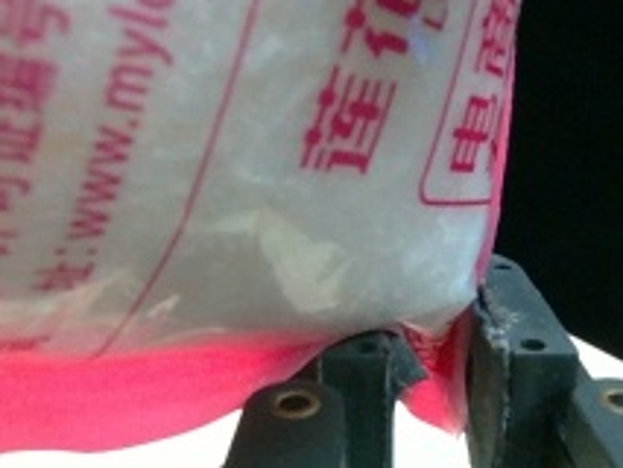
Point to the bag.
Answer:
[112, 127]

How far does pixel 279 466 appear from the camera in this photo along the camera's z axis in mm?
61

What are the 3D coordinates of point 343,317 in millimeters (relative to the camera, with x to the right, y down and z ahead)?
(4, 10, 79)

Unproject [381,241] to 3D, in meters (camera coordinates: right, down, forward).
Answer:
(0.008, 0.001, 0.073)

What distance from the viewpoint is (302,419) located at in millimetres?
68

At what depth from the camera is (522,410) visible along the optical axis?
7.5cm

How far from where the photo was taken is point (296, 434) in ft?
0.216

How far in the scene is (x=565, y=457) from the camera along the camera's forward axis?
0.073 meters

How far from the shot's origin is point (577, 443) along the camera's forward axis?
2.69 inches

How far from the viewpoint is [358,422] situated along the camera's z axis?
79 millimetres

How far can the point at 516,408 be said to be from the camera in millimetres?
75
